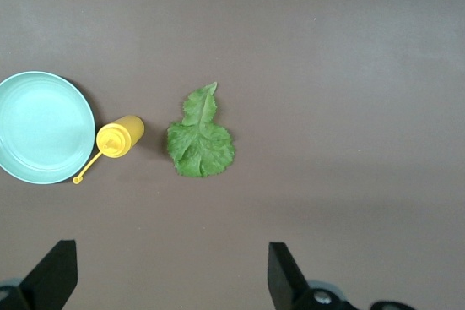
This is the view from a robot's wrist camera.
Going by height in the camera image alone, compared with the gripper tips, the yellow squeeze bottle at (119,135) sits higher.
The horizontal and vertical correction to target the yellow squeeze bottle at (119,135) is 0.090 metres to the left and 0.021 metres up.
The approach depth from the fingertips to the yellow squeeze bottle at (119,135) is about 0.276 metres.
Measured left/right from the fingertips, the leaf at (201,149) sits 0.022 metres to the right.
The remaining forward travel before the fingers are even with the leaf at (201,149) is 0.414 metres.
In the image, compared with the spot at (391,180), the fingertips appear lower.
